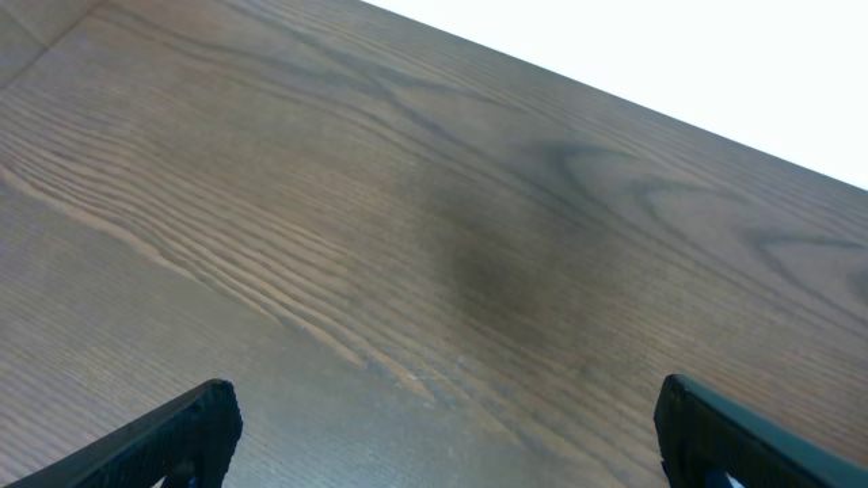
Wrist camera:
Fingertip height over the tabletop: 0.253 m
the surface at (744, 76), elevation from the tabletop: 0.072 m
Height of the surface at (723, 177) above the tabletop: 0.000 m
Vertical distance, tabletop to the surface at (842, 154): 0.031 m
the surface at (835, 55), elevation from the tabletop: 0.113 m
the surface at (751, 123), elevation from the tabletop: 0.028 m
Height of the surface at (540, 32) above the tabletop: 0.043 m
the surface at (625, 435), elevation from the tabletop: 0.000 m
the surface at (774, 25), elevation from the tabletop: 0.120 m
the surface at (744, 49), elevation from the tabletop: 0.095 m
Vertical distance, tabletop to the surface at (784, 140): 0.024 m
